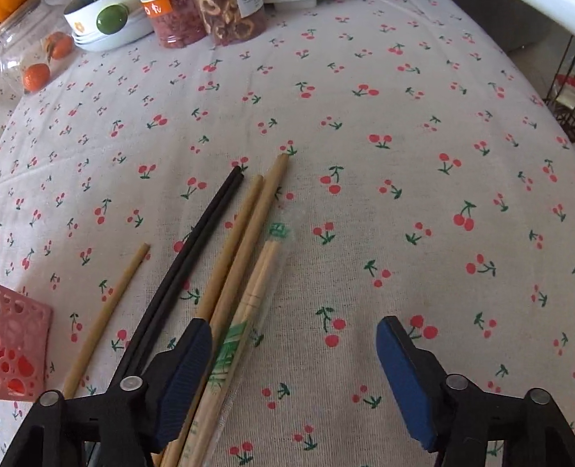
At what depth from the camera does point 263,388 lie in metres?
0.12

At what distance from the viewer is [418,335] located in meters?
0.12

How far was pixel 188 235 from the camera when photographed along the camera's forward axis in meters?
0.16

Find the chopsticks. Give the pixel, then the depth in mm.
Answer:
(229, 258), 146 mm

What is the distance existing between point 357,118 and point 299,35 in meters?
0.11

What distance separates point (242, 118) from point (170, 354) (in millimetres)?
153

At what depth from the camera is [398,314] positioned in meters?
0.13

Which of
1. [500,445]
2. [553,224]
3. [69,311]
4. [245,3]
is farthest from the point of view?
[245,3]

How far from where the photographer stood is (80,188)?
18.5 centimetres

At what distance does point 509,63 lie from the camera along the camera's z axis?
18.8cm

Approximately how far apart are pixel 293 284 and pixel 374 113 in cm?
11.8

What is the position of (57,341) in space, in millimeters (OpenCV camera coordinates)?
(-146, 67, 141)

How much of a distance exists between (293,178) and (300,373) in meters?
0.10

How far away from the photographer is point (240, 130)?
0.18 meters

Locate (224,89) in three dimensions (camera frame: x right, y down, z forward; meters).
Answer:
(-0.047, -0.106, 0.201)

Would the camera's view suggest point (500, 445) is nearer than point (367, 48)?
Yes

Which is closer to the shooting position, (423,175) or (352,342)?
(352,342)

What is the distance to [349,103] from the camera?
181mm
